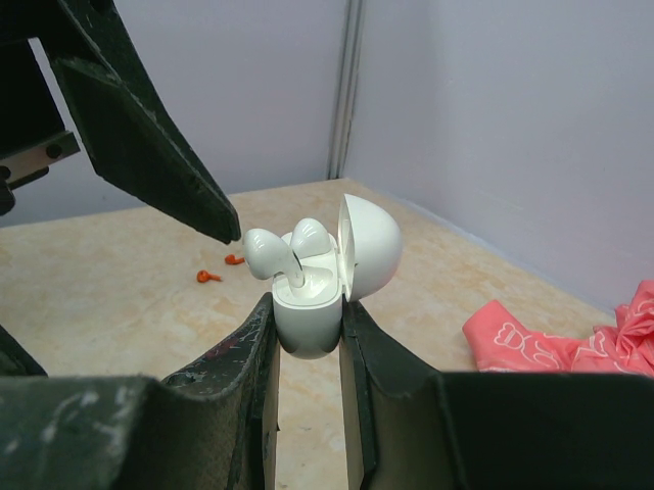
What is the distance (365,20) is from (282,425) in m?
0.807

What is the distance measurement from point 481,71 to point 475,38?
0.055m

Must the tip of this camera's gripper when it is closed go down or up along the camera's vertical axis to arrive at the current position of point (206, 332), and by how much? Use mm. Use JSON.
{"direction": "down", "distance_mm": 72}

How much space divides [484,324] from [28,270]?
558 millimetres

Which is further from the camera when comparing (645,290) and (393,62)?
(393,62)

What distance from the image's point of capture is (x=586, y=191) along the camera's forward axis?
0.568 meters

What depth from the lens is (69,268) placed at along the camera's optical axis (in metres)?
0.514

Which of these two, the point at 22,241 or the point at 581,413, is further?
the point at 22,241

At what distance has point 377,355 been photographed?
0.291ft

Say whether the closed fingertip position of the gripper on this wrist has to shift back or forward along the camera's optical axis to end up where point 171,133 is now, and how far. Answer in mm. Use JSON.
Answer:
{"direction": "back", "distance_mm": 25}

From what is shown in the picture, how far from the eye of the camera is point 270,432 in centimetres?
10.4

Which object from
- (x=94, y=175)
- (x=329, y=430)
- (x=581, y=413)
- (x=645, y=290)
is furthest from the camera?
(x=94, y=175)

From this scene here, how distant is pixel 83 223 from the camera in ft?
2.044

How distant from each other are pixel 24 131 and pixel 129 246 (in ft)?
1.516

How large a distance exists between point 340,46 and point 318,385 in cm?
73.9

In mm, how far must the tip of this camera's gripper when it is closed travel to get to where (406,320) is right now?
375

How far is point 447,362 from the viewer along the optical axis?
442mm

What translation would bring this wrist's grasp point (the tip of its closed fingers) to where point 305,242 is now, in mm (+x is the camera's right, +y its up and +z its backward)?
(-3, 22, 18)

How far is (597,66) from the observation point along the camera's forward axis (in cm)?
52.3

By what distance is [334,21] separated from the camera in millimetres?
826

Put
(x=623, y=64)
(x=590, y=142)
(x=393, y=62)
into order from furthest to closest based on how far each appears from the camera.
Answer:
(x=393, y=62) → (x=590, y=142) → (x=623, y=64)

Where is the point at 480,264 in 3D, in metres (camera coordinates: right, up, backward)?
(0.251, -0.027, -0.650)

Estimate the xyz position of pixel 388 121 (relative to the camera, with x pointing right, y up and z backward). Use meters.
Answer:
(0.132, 0.269, -0.851)

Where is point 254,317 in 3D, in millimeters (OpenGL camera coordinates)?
(-21, -21, -118)

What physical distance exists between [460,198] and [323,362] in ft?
1.531

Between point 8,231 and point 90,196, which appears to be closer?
point 8,231

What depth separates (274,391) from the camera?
114mm
